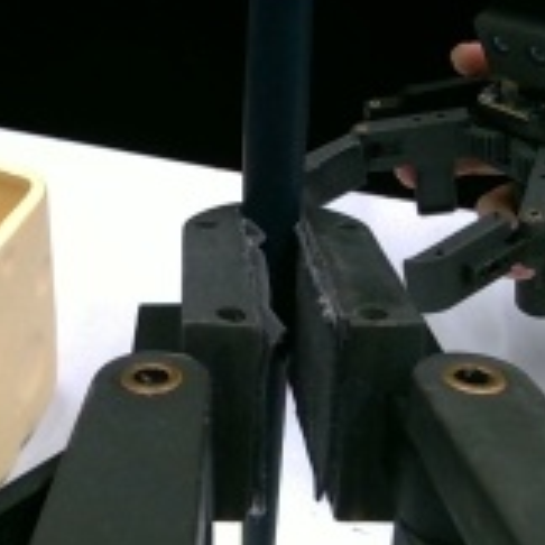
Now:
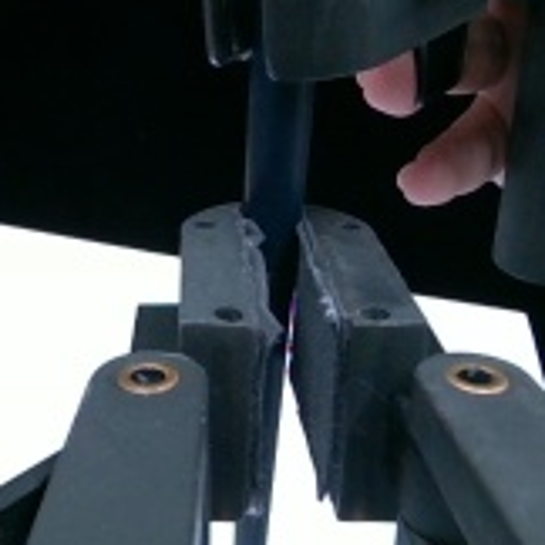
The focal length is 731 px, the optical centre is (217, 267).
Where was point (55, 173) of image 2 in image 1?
[113, 96]
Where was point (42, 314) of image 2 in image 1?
[123, 223]
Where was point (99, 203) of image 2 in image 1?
[155, 126]
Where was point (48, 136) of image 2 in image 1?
[106, 60]
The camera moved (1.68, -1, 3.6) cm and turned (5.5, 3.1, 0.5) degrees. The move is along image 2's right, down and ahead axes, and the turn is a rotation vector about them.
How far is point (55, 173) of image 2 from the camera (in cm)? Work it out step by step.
Match in image 1: (113, 96)
Lens distortion: small
Corrected for the turn = (113, 96) rotated by (-5.5, -3.1, -0.5) degrees = (73, 168)
Disparity in x = 73 - 55 = 18 px
Pixels from centre = 73 - 217 = -144 px
Depth = (focal length × move right - pixels from centre × move ahead) / disparity = (731 × 1.68 - (-144) × 3.6) / 18 = (1228.08 - (-518.4)) / 18 = 1746.48 / 18 = 97.0 cm
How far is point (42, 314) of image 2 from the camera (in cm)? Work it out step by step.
Match in image 1: (123, 223)
Lens distortion: small
Corrected for the turn = (123, 223) rotated by (-5.5, -3.1, -0.5) degrees = (82, 294)
Disparity in x = 82 - 42 = 40 px
Pixels from centre = 82 - 217 = -135 px
Depth = (focal length × move right - pixels from centre × move ahead) / disparity = (731 × 1.68 - (-135) × 3.6) / 40 = (1228.08 - (-486)) / 40 = 1714.08 / 40 = 42.9 cm
